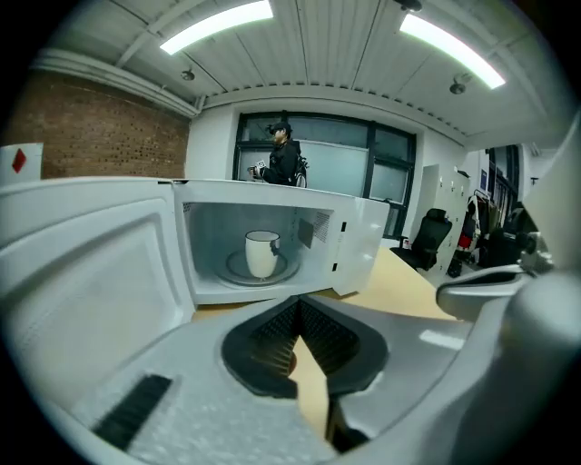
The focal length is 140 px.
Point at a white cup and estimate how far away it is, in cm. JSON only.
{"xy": [262, 252], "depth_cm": 27.7}
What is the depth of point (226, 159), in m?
2.28
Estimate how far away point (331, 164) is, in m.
2.40
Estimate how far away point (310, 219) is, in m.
0.39
